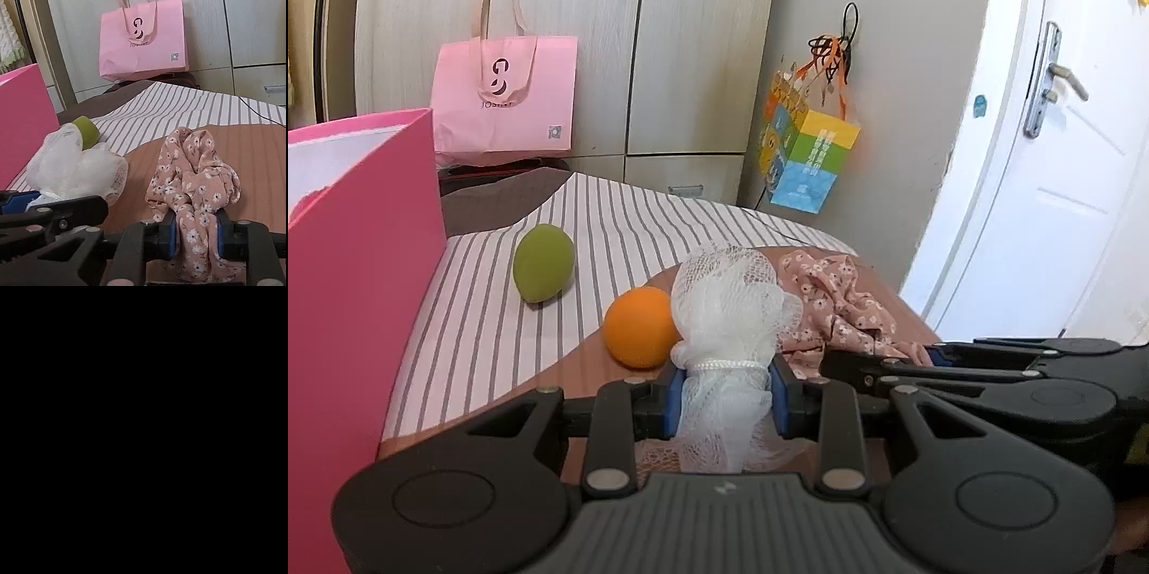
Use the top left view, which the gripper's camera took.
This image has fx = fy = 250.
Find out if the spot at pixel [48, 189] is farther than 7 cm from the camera Yes
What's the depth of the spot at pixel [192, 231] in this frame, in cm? Approximately 10.7 cm
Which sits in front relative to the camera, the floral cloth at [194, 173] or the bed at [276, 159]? The floral cloth
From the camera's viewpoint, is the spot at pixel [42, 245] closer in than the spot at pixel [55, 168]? Yes
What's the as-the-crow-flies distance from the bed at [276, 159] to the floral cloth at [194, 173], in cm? Approximately 11.7 cm
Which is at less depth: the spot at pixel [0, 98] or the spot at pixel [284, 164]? The spot at pixel [284, 164]
